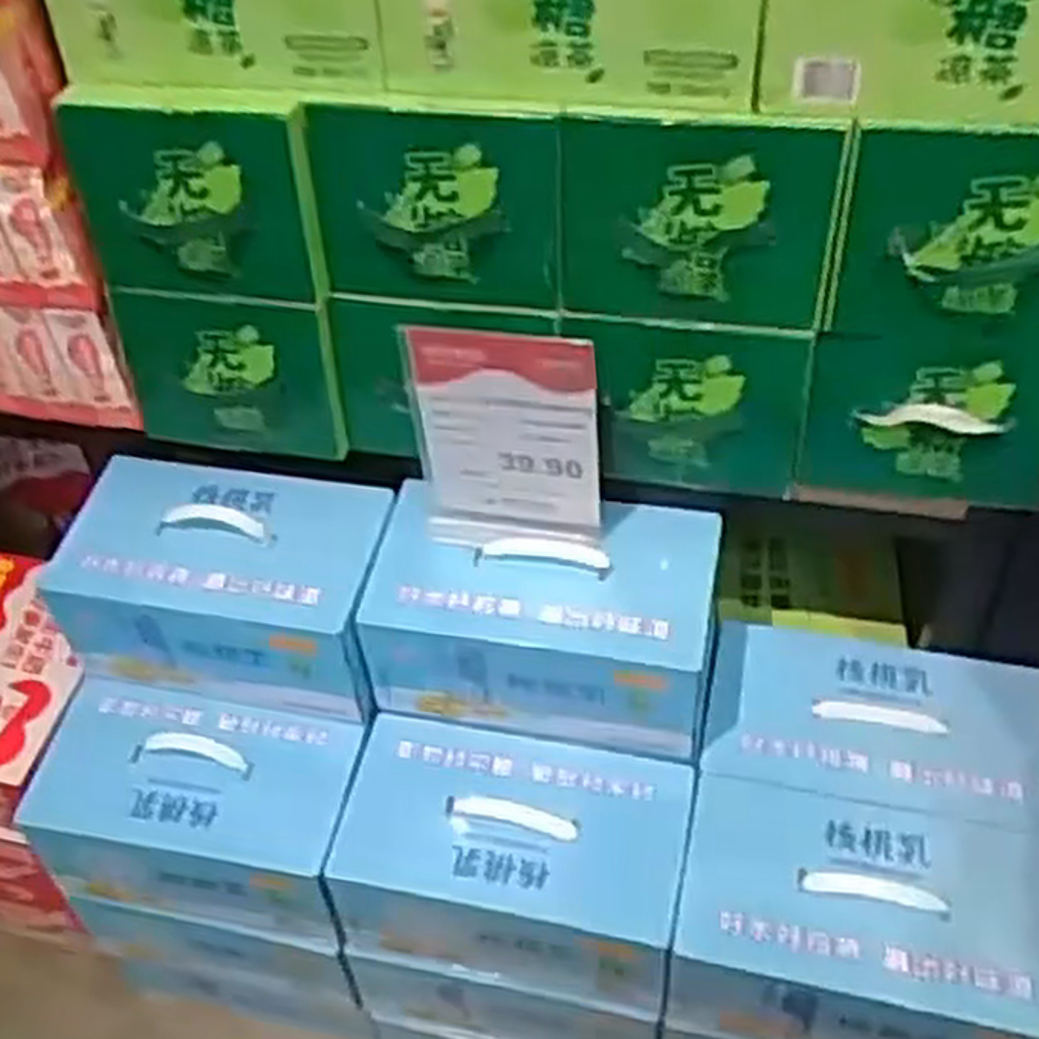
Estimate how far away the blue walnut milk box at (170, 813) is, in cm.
113.4
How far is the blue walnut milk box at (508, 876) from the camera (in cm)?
108.2
